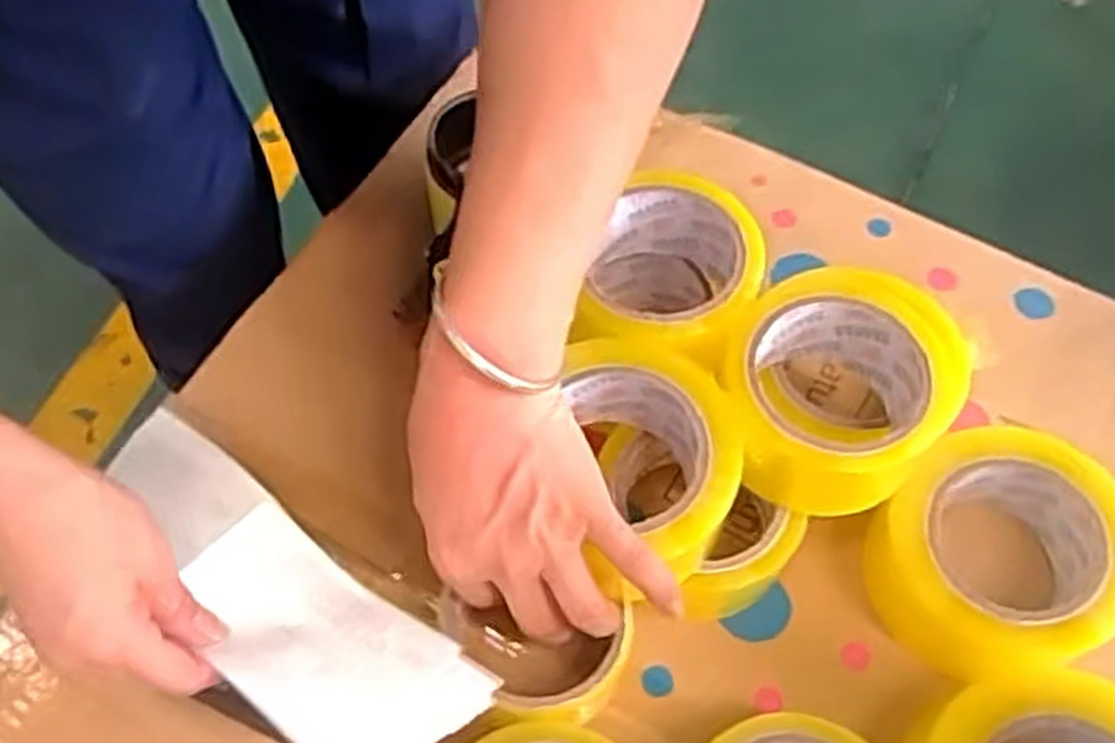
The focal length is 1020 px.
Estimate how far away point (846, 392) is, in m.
0.466
